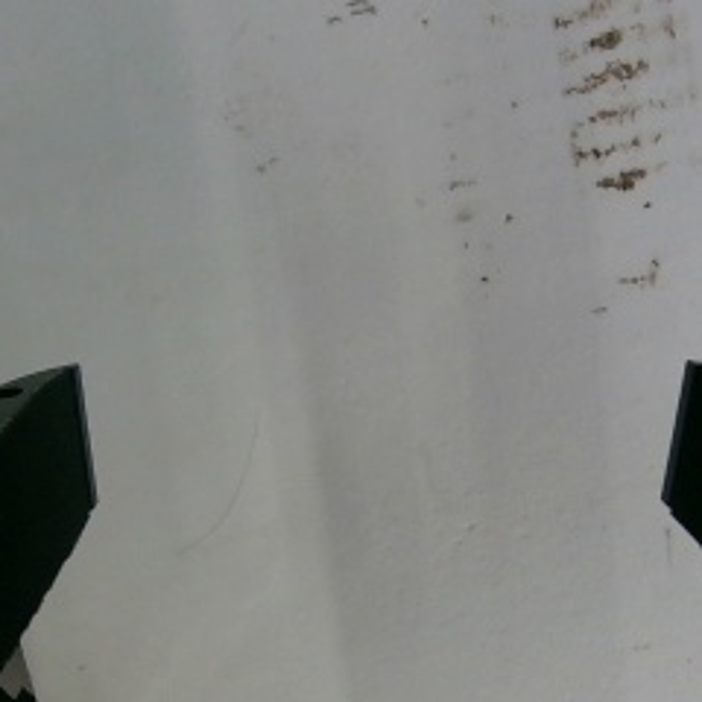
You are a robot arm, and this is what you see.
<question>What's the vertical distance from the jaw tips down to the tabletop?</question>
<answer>Approximately 10.5 centimetres.</answer>
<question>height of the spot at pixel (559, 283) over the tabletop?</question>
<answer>Approximately 0.0 centimetres.</answer>
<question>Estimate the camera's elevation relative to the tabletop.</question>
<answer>Approximately 21.5 centimetres.</answer>
